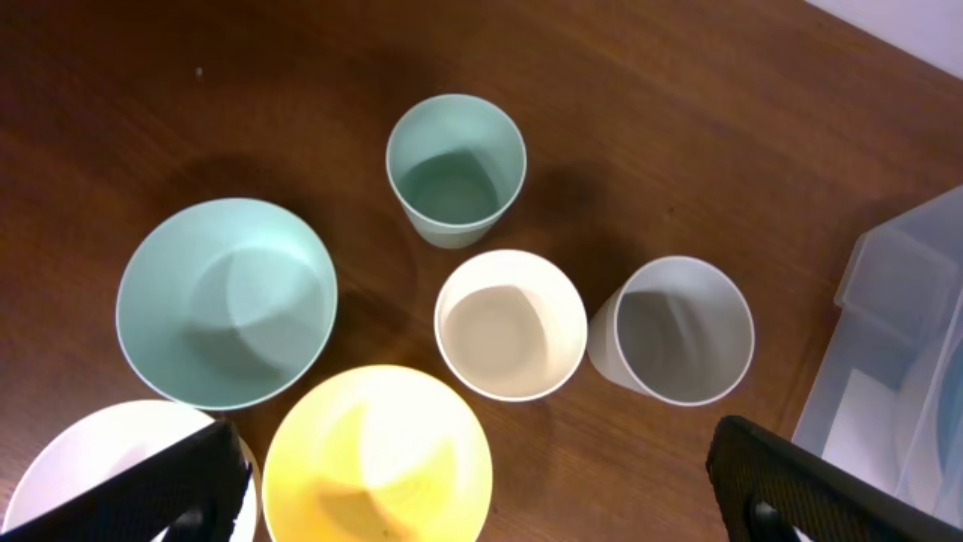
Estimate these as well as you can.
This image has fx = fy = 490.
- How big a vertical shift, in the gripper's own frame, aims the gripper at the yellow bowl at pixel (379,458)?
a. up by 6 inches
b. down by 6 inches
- b.
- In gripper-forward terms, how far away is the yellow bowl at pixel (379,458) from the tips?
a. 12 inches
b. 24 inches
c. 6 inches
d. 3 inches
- c.
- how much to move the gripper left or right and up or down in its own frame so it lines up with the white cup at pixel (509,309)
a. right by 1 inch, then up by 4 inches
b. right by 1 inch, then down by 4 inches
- b.
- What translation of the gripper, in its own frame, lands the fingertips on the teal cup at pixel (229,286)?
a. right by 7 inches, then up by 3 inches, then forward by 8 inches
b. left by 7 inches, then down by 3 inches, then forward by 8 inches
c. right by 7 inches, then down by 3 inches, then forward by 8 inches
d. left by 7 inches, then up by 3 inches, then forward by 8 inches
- b.
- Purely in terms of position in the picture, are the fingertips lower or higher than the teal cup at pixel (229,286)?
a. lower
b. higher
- a.
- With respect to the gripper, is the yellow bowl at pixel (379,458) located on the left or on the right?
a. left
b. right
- a.
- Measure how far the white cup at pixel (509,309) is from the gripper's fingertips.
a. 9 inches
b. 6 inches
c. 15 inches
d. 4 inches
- a.
